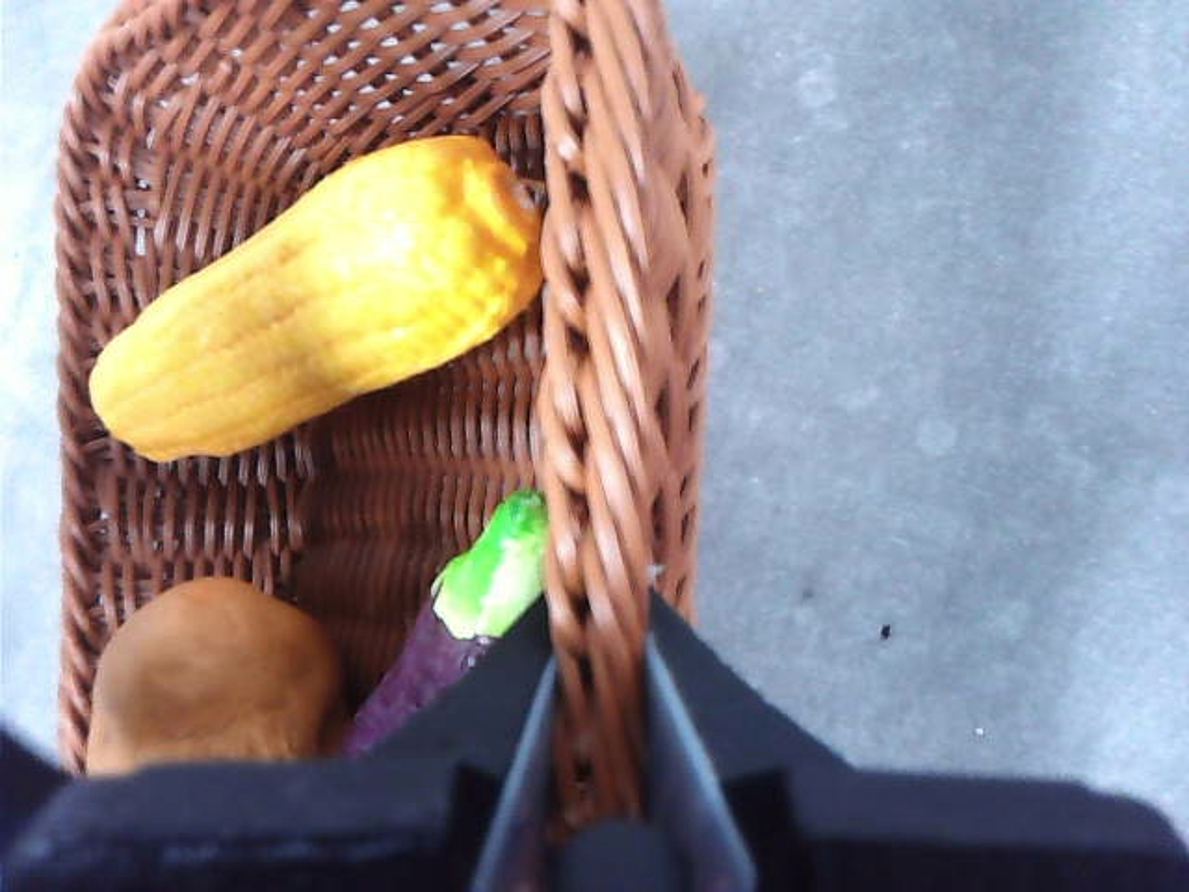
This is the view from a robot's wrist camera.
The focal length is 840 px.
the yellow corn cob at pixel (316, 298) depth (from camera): 6.6 in
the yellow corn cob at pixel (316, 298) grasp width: 1.6 in
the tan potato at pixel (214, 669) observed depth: 7.1 in
